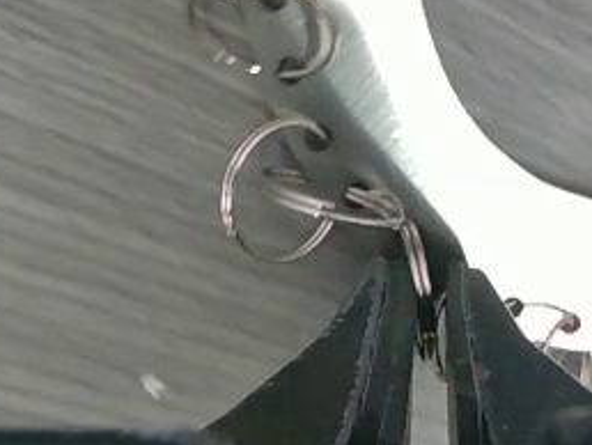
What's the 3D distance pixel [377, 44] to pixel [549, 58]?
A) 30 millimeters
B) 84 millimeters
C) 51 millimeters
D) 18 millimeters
A
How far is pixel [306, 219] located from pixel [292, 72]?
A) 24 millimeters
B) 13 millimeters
A
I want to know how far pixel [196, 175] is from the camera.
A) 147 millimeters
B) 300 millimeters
A
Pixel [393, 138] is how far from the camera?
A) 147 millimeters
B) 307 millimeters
A
